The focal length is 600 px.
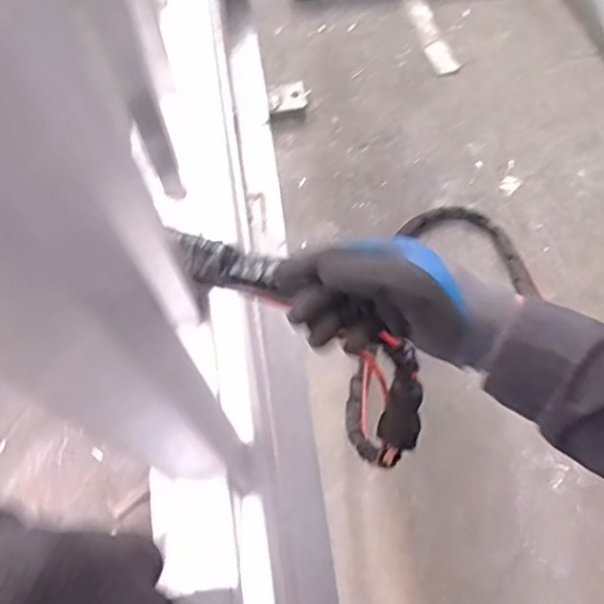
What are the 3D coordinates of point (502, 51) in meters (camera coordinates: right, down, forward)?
(0.605, -0.755, 1.813)

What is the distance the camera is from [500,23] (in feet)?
6.112

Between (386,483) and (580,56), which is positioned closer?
(386,483)

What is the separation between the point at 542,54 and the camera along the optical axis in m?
1.790

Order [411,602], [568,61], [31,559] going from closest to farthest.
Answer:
1. [31,559]
2. [411,602]
3. [568,61]

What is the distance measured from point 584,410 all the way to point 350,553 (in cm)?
100.4

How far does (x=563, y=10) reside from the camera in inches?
74.97

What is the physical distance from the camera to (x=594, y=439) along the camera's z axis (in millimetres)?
394

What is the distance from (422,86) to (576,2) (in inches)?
22.97

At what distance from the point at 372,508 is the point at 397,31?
4.598 ft

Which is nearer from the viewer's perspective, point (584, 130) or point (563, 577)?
point (563, 577)

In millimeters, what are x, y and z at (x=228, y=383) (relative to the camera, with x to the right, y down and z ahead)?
(-76, 84, 619)

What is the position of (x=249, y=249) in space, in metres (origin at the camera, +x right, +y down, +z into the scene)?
(-0.090, -0.090, 1.017)

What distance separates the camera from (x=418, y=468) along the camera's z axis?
1.350 meters

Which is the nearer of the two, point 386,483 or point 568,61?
point 386,483

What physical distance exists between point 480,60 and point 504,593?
144.8 cm

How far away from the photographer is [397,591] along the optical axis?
1242 millimetres

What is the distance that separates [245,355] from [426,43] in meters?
1.535

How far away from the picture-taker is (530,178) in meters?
1.640

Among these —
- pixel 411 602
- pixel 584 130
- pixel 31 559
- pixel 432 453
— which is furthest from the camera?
pixel 584 130

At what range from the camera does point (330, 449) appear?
1357 millimetres

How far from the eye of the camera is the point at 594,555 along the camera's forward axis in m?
1.263

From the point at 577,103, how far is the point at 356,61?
65.6cm
